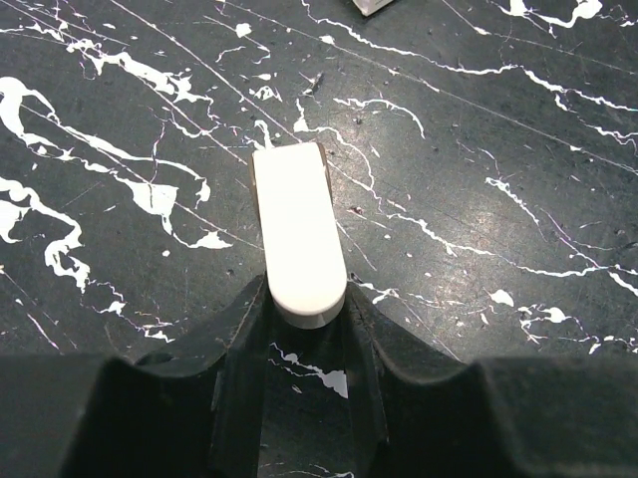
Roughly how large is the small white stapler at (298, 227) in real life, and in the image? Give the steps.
Real span: about 5.8 cm
Edges: (285, 145), (315, 328)
Apparent span = sqrt((315 - 285)^2 + (328 - 145)^2) = 185 px
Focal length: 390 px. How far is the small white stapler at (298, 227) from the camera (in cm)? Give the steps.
Depth = focal length * real span / apparent span = 390 * 5.8 / 185 = 12.2 cm
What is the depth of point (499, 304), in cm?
15.3
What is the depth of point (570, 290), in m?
0.15
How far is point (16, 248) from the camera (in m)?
0.15
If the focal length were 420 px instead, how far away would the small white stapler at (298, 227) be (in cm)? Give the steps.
Depth = focal length * real span / apparent span = 420 * 5.8 / 185 = 13.2 cm
